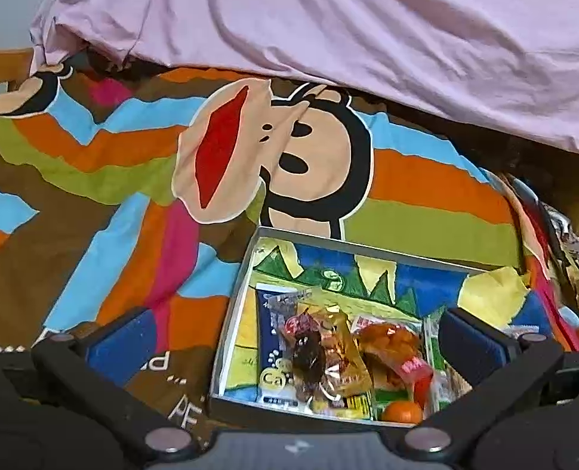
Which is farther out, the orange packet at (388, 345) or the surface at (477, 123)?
surface at (477, 123)

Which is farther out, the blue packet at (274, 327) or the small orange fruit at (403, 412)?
blue packet

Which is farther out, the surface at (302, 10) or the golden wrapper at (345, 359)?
surface at (302, 10)

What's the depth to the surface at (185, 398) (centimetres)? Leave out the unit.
29.9

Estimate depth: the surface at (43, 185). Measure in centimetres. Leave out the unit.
43.1

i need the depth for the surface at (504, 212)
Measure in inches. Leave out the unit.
24.5

